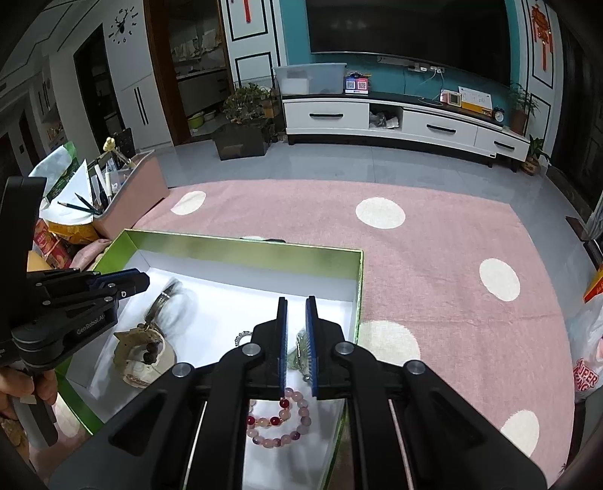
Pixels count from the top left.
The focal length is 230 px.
- How far is the surface at column 385, row 378 from the surface at column 377, row 111 in inches? A rough figure will do.
- 70 in
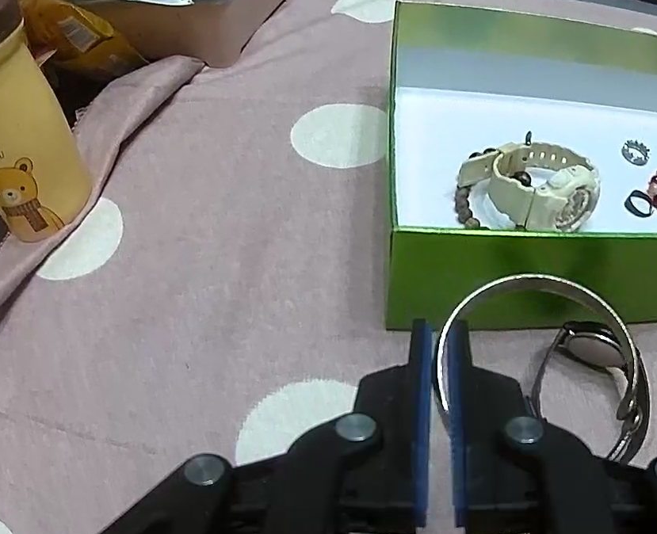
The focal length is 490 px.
- How far is the surface at column 608, row 164 from the surface at column 49, row 324 in inches? A rough figure will do.
- 14 in
